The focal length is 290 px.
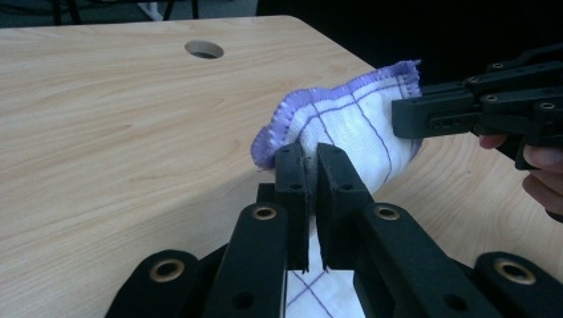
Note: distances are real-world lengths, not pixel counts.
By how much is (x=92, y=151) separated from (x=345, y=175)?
21.8cm

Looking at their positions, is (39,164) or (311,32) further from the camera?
(311,32)

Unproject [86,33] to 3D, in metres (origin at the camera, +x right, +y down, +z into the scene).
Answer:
(-0.226, -0.146, 0.332)

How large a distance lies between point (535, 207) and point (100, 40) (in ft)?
1.74

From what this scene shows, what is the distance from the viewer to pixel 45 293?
0.15m

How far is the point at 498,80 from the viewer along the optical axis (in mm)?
159

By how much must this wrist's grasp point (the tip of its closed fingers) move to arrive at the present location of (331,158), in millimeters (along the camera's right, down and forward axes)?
(5, -8, -28)

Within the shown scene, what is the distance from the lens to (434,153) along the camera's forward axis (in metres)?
0.35

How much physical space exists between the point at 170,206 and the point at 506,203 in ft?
1.12

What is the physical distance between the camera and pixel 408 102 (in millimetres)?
157

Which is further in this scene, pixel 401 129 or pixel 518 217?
pixel 518 217

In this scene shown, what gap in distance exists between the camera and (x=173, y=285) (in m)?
0.05

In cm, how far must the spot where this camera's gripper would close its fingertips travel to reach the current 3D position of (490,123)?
10.5

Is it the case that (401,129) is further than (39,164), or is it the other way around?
(39,164)

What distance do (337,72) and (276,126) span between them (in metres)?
0.37

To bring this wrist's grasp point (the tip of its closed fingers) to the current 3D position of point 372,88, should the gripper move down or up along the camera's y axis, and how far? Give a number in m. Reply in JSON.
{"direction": "up", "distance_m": 0.047}

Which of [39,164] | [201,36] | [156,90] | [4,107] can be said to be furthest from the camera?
[201,36]

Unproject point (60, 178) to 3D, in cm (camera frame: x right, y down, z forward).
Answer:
(-15.4, 1.3, 19.9)

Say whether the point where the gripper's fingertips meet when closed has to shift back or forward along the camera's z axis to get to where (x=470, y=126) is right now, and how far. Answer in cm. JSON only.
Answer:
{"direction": "forward", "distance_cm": 3.9}

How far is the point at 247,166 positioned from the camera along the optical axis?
25.2 cm

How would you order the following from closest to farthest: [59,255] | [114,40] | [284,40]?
[59,255], [114,40], [284,40]

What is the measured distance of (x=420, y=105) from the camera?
0.15m

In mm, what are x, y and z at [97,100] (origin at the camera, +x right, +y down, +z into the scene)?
(-168, -54, 261)

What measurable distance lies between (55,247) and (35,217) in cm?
2.6

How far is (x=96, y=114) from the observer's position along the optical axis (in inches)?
9.78

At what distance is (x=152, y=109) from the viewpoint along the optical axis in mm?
271

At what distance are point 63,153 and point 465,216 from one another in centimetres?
35.4
